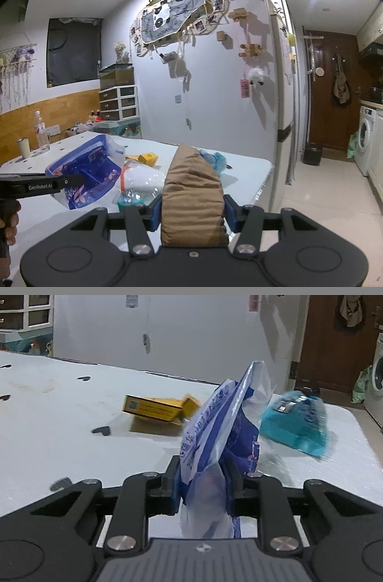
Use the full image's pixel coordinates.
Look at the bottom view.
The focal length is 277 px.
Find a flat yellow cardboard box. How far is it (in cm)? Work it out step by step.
Position in the image: (155, 409)
Edge pixels: (161, 398), (161, 420)
Size in the image = 420 - 398 = 22 px
True size ≈ 2.9 cm
Depth = focal length · true size / size in the image = 277 · 2.9 / 22 = 36.5 cm
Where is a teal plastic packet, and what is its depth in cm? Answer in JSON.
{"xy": [296, 428], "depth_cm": 35.0}
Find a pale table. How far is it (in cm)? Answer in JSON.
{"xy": [19, 433], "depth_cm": 31.3}
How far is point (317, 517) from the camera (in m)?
0.077
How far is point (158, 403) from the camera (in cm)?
35.4
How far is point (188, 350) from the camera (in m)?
1.102
